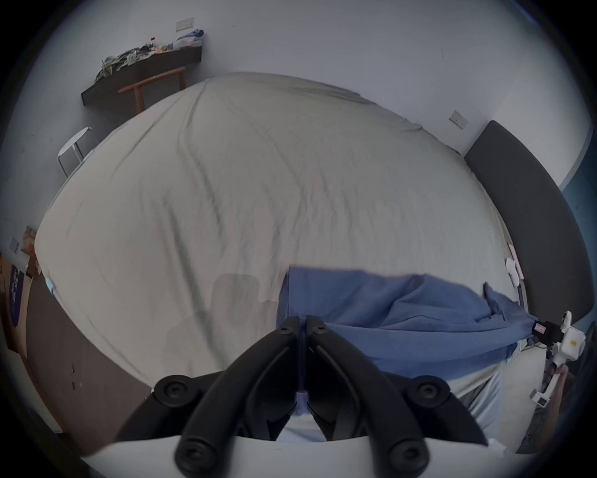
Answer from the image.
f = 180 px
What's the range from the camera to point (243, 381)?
4.8 centimeters, roughly.
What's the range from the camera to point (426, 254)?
27.4 centimeters, roughly.
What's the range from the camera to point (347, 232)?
25.6 centimeters, roughly.
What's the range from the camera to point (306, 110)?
46.5 centimeters, roughly.
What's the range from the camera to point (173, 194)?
22.5 centimeters, roughly.
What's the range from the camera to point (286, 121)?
39.4 centimeters, roughly.
